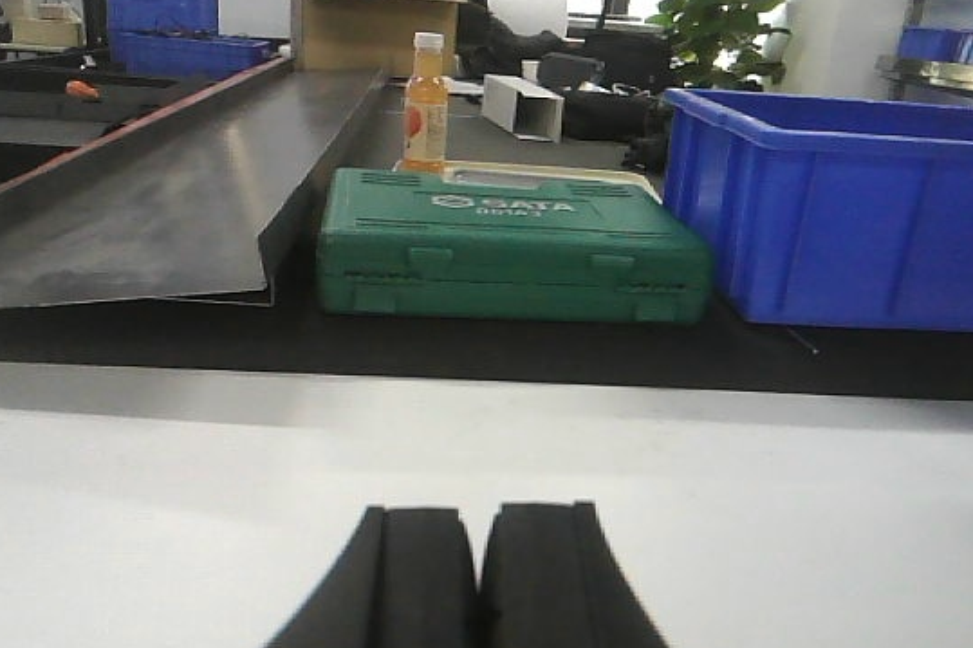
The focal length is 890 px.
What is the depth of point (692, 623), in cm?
47.7
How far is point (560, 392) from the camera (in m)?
0.740
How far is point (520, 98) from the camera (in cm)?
177.8
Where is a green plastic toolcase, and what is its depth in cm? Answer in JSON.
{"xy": [412, 244], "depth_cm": 74.6}
